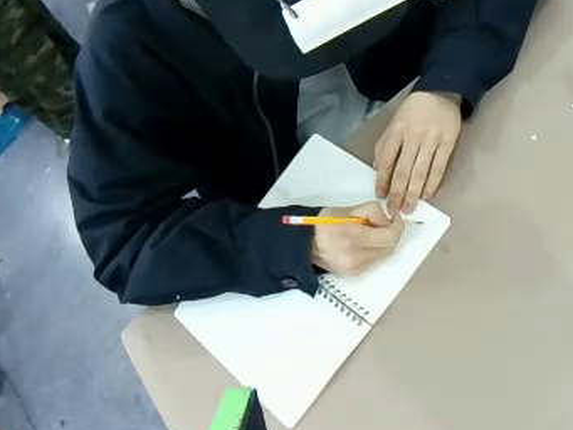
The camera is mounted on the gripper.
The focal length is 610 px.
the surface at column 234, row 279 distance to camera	66 centimeters
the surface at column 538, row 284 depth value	57 centimeters
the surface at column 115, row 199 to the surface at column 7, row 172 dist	198 centimeters
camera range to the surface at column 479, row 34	64 centimeters
